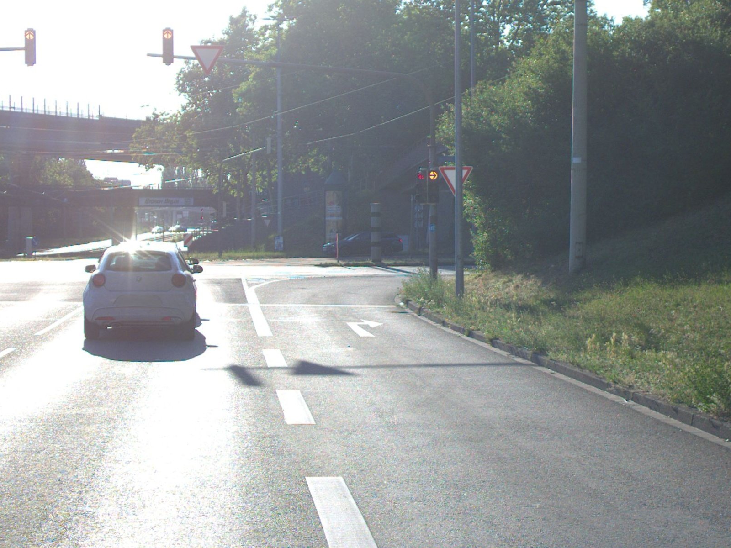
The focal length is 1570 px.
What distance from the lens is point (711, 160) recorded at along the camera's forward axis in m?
37.3

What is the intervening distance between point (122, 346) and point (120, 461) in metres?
11.2

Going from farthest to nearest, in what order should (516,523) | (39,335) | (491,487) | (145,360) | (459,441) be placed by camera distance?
(39,335) → (145,360) → (459,441) → (491,487) → (516,523)

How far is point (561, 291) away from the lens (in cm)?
3246

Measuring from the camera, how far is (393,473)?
35.2 ft

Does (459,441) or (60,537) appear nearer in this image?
(60,537)

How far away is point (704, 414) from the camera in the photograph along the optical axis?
1371 centimetres

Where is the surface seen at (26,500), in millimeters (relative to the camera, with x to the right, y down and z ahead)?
(-1994, 1322, 9219)

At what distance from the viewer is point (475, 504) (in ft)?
30.9

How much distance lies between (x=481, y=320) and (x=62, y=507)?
1838 cm

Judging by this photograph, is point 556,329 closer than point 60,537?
No

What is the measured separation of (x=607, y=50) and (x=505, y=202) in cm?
479

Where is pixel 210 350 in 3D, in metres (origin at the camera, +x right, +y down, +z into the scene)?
(-2.11, 1.04, 21.40)

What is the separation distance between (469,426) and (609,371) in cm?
483

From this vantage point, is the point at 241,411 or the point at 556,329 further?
the point at 556,329

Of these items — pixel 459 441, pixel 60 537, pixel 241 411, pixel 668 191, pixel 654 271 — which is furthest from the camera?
pixel 668 191

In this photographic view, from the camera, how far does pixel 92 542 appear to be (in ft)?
26.5

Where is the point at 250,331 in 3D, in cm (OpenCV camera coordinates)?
(-189, 94, 2582)

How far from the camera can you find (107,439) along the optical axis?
12187 millimetres

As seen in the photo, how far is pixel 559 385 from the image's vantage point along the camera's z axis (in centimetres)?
1722

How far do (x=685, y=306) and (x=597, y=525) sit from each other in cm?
1652

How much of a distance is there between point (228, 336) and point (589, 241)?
11.4 meters

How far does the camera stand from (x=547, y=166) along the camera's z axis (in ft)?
128
